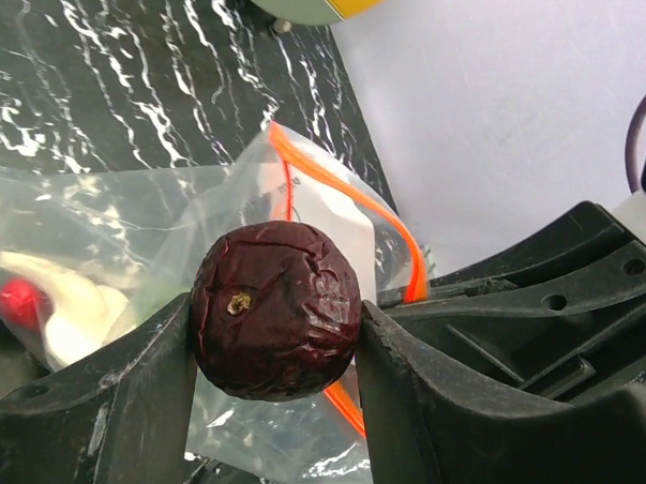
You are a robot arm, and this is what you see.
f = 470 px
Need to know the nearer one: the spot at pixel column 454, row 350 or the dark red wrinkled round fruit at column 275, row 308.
The dark red wrinkled round fruit at column 275, row 308 is closer.

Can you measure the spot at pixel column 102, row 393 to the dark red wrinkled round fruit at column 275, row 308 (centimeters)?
The distance is about 5.5 cm.

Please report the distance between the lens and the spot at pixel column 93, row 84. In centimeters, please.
Looks like 39.0 cm.

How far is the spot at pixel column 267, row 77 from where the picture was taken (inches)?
23.0 in.

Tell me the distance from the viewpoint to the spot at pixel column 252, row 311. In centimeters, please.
It's about 12.0 cm away.

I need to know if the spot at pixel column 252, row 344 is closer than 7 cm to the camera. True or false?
False

